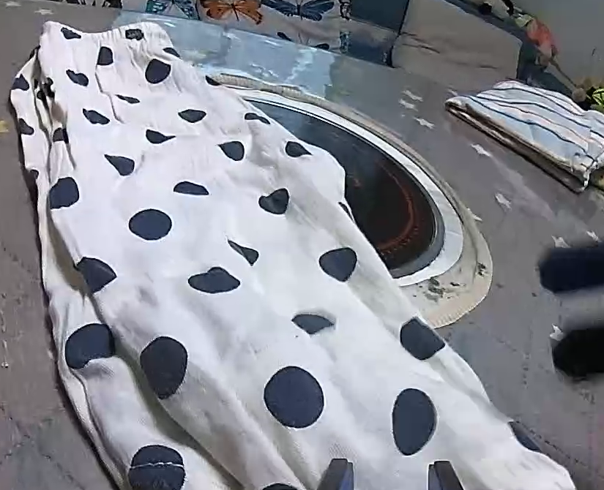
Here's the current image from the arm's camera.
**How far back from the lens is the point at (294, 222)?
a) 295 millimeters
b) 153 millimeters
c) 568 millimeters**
a) 295 millimeters

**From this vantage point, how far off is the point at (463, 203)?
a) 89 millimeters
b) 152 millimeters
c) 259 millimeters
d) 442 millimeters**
d) 442 millimeters

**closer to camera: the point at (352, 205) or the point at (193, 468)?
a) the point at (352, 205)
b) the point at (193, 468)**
b) the point at (193, 468)

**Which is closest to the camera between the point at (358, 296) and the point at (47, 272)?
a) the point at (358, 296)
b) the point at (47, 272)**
b) the point at (47, 272)

